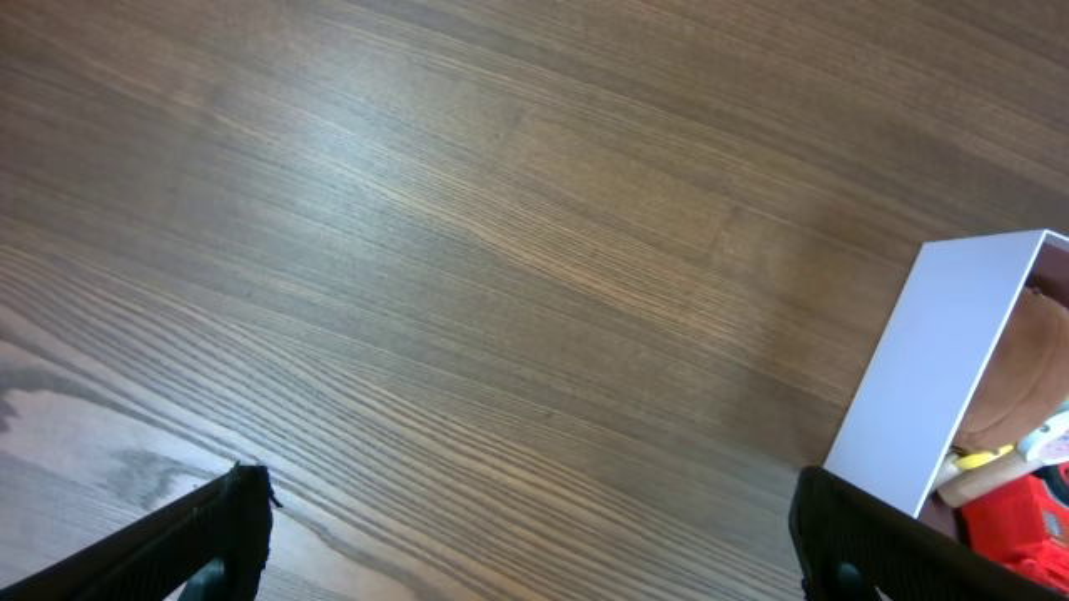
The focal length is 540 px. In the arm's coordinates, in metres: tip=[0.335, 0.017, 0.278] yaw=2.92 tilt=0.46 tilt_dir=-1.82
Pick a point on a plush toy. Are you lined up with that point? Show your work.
Plush toy: at (1023, 391)
Where the gripper would land: (528, 349)
Error right in the image ≈ 0.281 m
Error up in the image ≈ -0.016 m
Image right, in the arm's axes = (cos(yaw), sin(yaw)) = (cos(2.92), sin(2.92)) = (-0.976, 0.220)
Image up, in the arm's axes = (-sin(yaw), cos(yaw)) = (-0.220, -0.976)
Move = error right · image right + error up · image up = 0.281 · (-0.976, 0.220) + (-0.016) · (-0.220, -0.976) = (-0.271, 0.077) m
New position = tip + move = (0.335, 0.017) + (-0.271, 0.077) = (0.064, 0.094) m
Length of the move = √((-0.271)² + 0.077²) = 0.282 m
Lined up (within 0.02 m)? 0.282 ≥ 0.02, so no
